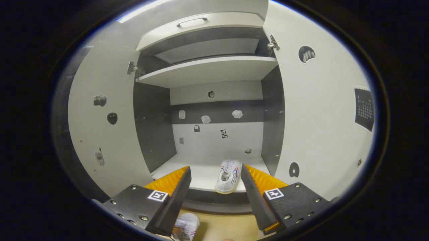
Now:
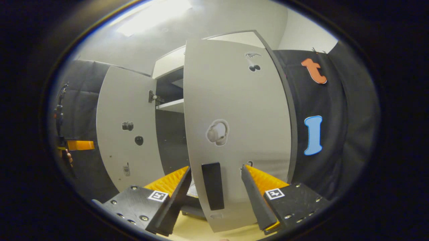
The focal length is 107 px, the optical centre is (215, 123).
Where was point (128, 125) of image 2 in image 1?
[100, 99]
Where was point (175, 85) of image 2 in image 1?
[158, 58]
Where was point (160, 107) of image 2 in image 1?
[139, 80]
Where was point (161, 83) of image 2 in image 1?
[144, 55]
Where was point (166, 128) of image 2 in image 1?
[145, 104]
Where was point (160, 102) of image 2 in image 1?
[140, 74]
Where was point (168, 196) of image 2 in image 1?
on the gripper
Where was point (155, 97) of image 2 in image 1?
[135, 68]
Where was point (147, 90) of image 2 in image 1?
[128, 61]
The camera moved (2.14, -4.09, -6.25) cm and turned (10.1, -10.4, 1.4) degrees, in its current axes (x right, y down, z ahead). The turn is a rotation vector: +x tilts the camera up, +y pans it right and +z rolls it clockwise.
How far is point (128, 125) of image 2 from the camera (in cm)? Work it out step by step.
In image 1: (100, 99)
Lens distortion: too large to triangulate
Depth ≈ 29.7 cm
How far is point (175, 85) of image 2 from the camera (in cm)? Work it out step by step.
In image 1: (158, 58)
Lens distortion: too large to triangulate
Depth ≈ 59.3 cm
